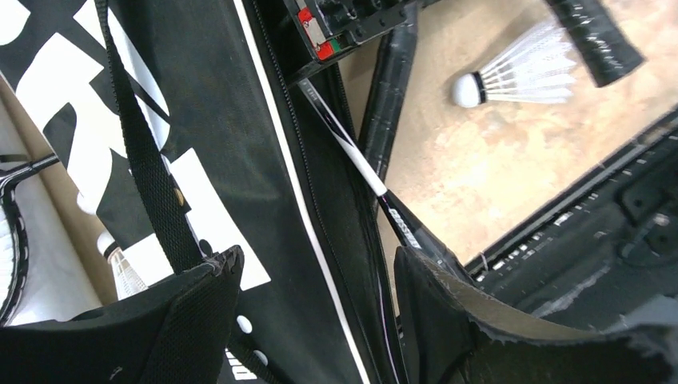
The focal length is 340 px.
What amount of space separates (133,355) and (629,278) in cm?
38.3

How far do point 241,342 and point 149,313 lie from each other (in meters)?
0.142

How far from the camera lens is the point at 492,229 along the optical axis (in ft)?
1.001

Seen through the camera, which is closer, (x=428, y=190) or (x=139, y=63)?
(x=139, y=63)

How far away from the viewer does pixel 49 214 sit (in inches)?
10.61

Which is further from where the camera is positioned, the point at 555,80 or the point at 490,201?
the point at 490,201

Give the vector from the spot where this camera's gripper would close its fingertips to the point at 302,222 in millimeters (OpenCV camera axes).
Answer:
(-12, -12, 16)

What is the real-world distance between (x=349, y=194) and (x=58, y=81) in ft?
0.574

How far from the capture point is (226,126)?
162mm

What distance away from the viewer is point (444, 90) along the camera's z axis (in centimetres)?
28.7

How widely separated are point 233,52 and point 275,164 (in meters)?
0.051

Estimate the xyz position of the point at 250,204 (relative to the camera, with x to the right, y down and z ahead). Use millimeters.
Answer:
(-47, 4, 172)

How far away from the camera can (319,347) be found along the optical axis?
0.618 feet

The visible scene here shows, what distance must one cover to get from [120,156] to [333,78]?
0.418 feet

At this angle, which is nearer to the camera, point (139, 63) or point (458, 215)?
point (139, 63)

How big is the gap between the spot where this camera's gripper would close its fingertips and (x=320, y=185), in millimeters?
50

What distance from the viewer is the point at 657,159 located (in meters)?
0.294

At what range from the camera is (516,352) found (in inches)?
2.12

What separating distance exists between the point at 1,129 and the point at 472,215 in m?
0.381

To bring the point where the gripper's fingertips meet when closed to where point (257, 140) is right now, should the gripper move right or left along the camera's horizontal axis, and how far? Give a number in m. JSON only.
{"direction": "left", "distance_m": 0.032}

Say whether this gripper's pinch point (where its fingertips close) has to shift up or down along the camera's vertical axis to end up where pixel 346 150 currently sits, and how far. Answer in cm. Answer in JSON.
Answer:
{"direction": "up", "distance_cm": 5.0}

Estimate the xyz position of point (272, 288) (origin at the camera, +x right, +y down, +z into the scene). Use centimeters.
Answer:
(-3.9, 5.0, 18.5)

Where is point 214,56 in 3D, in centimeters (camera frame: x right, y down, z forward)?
(-5.8, -6.2, 15.3)

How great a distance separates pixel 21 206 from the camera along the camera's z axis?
0.779 ft

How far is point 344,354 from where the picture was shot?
0.604ft

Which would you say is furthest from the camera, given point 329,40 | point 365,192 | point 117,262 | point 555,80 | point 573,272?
point 573,272

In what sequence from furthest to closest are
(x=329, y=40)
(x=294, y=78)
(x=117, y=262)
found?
1. (x=117, y=262)
2. (x=294, y=78)
3. (x=329, y=40)
